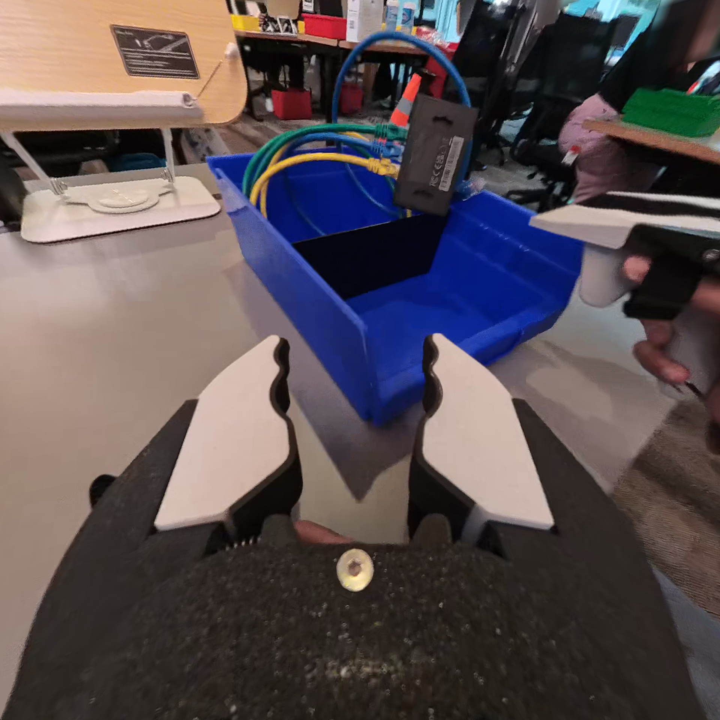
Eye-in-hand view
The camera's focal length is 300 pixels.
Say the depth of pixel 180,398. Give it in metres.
0.23 metres.
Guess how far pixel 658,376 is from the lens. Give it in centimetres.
21 centimetres.
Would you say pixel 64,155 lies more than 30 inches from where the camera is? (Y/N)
Y.
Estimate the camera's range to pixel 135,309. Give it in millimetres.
290 millimetres.
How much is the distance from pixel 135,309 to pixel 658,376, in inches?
17 inches.
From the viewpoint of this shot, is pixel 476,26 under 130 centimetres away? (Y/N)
N.
